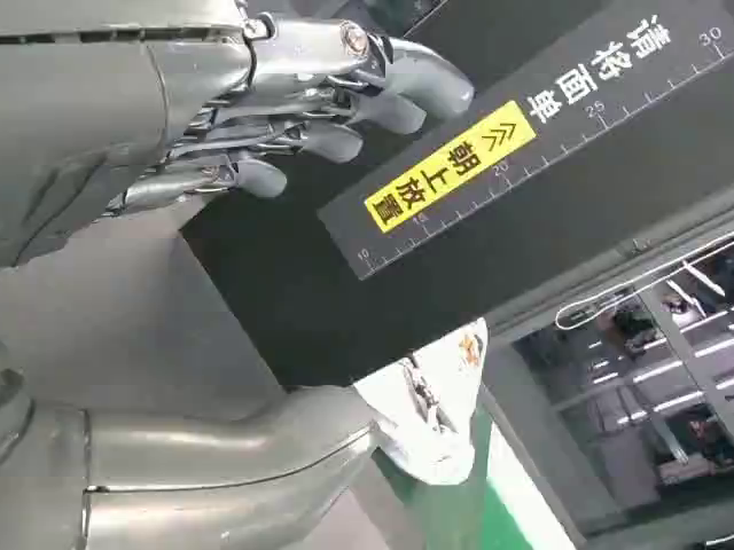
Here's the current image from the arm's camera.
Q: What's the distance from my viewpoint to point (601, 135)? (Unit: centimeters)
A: 26.0 centimeters
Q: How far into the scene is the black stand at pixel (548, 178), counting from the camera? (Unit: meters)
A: 0.271 meters
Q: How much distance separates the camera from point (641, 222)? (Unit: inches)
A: 10.4 inches
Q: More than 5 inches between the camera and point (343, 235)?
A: Yes
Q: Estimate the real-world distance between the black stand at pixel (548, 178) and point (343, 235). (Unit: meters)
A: 0.121 meters
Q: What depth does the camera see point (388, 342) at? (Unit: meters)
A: 0.321 meters
